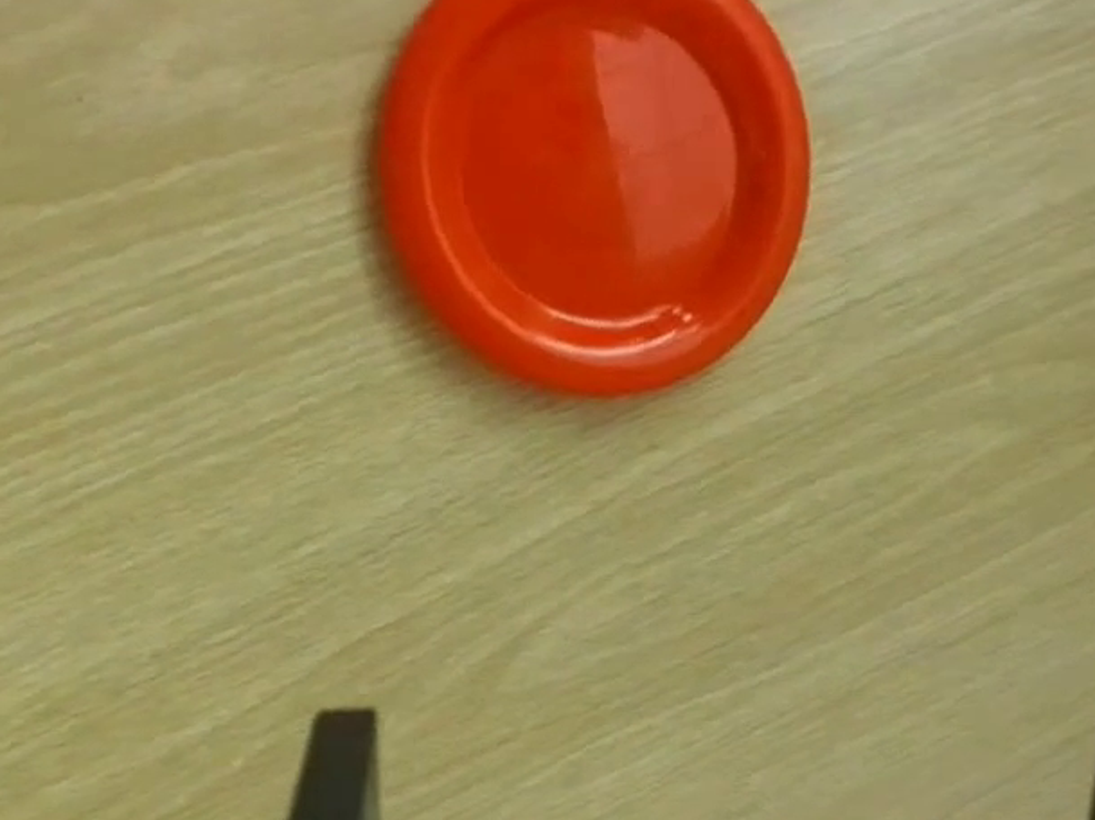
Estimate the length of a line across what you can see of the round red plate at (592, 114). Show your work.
Physical span: about 12.8 cm
Edge pixels: (378, 170), (808, 170)
Span in the image = 808 - 378 = 430 px
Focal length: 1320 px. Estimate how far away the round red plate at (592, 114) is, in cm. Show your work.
Depth = focal length * physical span / span in the image = 1320 * 12.8 / 430 = 39.3 cm
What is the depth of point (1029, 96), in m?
0.425
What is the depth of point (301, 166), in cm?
36.0
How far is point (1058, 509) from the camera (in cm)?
45.8
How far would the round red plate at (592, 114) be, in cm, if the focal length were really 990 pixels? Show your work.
Depth = focal length * physical span / span in the image = 990 * 12.8 / 430 = 29.5 cm
